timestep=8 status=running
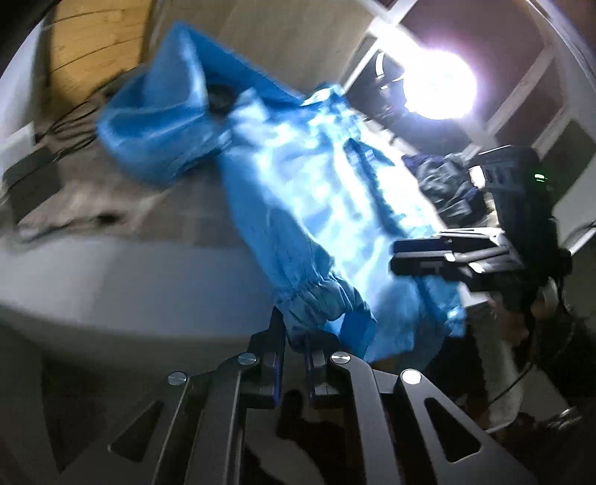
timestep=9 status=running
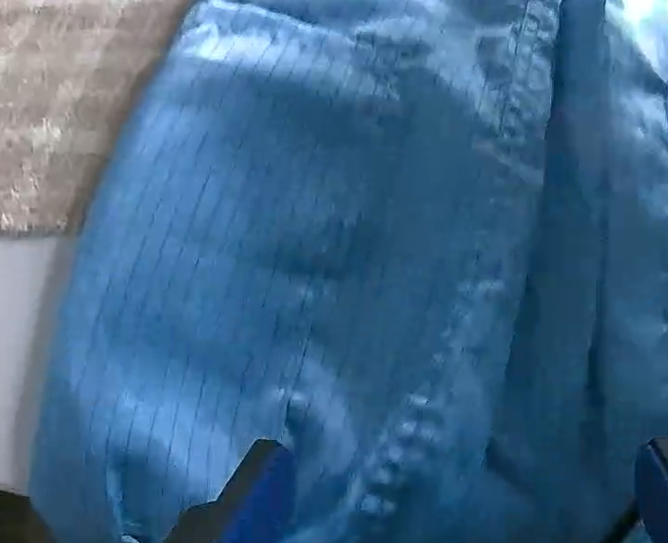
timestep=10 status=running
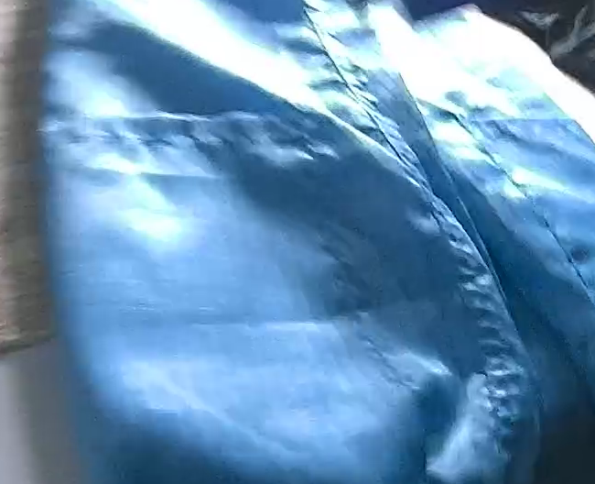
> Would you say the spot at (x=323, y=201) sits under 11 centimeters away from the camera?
No.
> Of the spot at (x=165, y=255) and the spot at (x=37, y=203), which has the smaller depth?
spot at (x=165, y=255)
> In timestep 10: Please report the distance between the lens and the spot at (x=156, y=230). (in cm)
14.0
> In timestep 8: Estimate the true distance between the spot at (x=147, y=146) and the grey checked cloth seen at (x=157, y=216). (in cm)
8.7
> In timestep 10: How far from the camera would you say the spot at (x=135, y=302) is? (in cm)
12.5
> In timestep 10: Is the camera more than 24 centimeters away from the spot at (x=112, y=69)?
No.
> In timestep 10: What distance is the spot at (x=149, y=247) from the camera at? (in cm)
13.6
